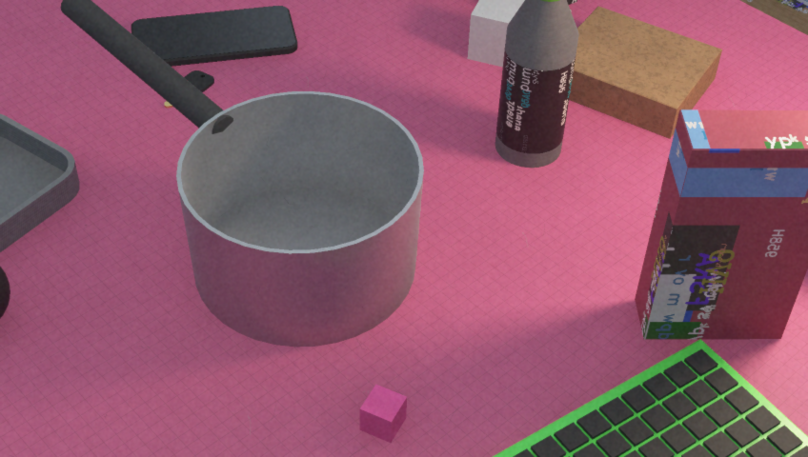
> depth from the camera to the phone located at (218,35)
1074 mm
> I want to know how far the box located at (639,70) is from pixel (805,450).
383 mm
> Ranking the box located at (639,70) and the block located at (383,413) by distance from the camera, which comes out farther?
the box
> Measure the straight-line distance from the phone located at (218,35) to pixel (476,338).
414 mm
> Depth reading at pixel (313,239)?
893 mm
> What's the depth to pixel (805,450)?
749 mm
